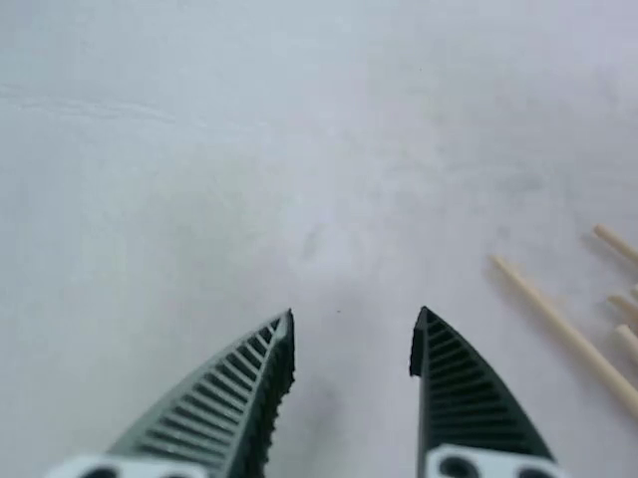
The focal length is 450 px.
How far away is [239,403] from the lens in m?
0.096

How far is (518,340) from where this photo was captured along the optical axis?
144 mm

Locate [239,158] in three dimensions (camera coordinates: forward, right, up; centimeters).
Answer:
(18.9, -2.8, 3.1)

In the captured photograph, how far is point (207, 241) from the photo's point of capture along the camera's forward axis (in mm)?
179

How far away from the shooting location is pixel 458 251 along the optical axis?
0.157m

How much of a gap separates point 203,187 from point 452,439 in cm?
13.7

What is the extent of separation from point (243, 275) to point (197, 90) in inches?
3.62

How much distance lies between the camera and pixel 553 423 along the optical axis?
0.134 meters

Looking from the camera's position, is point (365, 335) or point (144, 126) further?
point (144, 126)

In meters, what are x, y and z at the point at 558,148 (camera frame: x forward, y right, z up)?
(0.162, 0.089, 0.030)

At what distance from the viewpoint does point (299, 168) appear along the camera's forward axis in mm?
181

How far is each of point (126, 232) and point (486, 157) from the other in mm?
145

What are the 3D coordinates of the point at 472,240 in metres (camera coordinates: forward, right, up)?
(0.157, 0.057, -0.002)

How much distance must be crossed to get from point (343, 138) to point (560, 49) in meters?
0.090

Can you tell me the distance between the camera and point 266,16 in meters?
0.213

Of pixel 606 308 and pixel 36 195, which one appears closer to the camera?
pixel 606 308

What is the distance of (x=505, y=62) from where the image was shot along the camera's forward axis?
7.01 inches

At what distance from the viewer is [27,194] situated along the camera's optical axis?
206 millimetres

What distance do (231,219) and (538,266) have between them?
11.1cm

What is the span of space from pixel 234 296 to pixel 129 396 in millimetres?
52

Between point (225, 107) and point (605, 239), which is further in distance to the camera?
point (225, 107)
